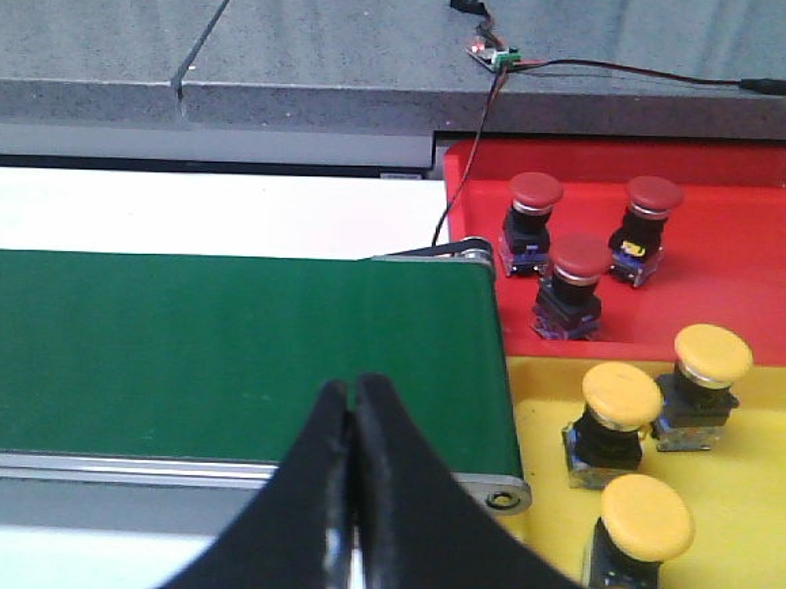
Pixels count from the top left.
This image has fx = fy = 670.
**How far should the jaws open to grab the yellow button at (645, 517)? (in centimetres)**
It measures about 3.6 centimetres.

**What's the z-distance of the red button at (534, 189) from the camera? (in centimetres)**
Around 47.1 centimetres.

**What does the red button at (534, 189) measure across? (in centimetres)**
About 3.5 centimetres across.

**Which one is more distant from the lens: the red tray at (721, 276) or the yellow button at (645, 517)?**
Probably the red tray.

